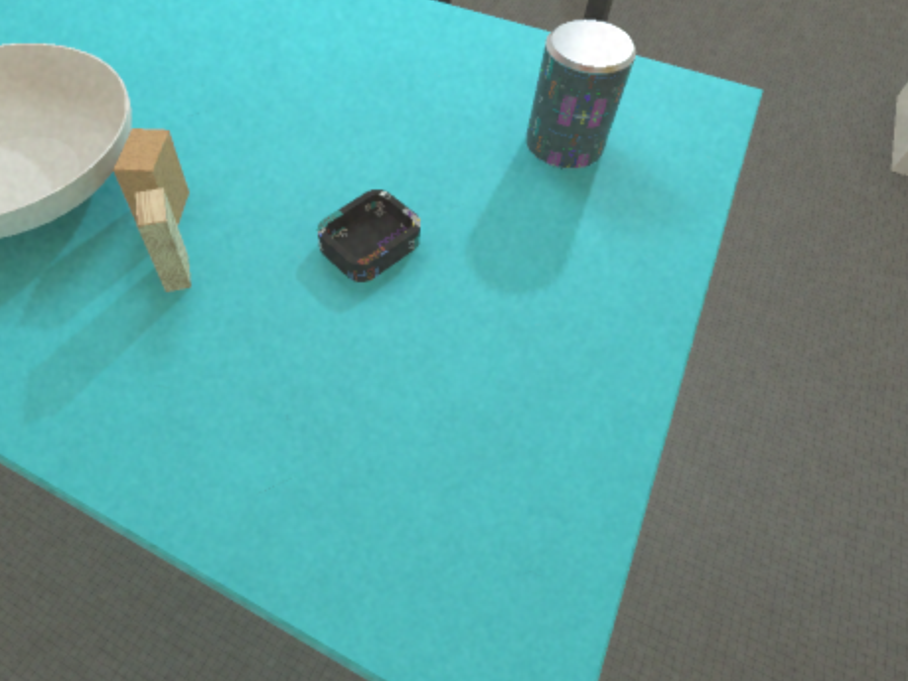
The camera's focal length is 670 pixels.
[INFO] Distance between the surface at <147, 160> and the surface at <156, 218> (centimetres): 7.1
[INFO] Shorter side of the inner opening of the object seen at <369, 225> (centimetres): 4.9
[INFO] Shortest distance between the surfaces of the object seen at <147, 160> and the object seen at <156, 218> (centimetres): 2.7
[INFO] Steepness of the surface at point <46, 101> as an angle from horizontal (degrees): 32
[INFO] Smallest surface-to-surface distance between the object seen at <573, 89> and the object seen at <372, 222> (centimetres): 14.6
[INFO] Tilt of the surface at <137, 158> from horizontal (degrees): 0
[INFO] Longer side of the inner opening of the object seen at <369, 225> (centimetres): 6.2
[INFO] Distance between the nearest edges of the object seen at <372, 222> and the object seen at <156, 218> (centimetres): 10.7
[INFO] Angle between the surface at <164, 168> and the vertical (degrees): 1
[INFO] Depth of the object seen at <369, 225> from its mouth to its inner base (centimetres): 1.6
